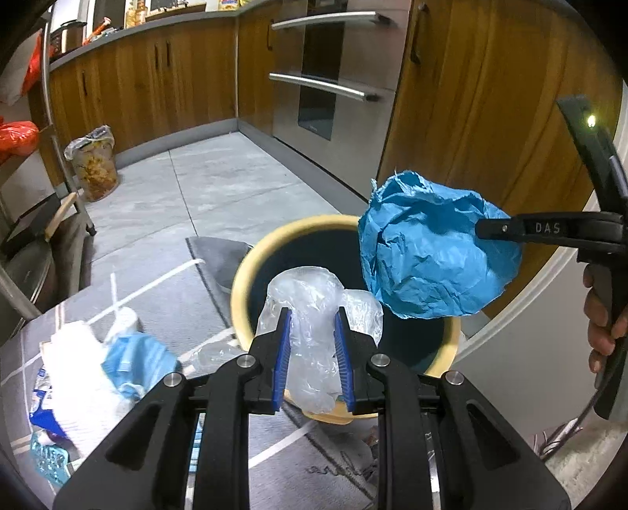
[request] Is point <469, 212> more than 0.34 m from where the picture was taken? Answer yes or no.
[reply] No
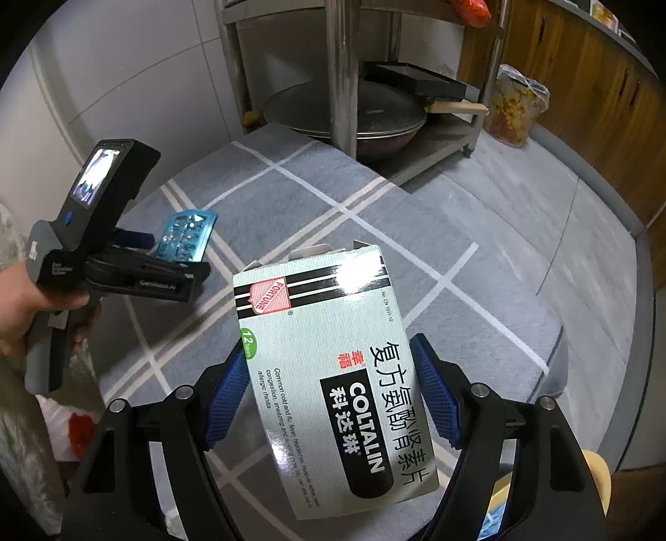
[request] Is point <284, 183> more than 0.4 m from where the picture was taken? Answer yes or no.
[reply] No
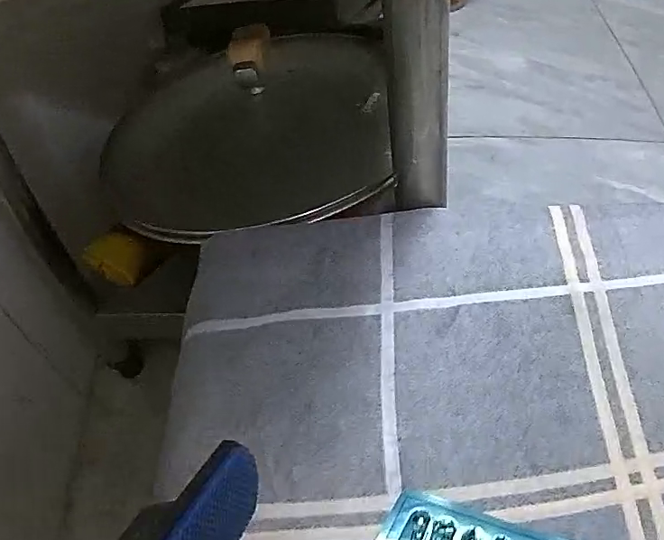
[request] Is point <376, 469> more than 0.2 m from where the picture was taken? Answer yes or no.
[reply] Yes
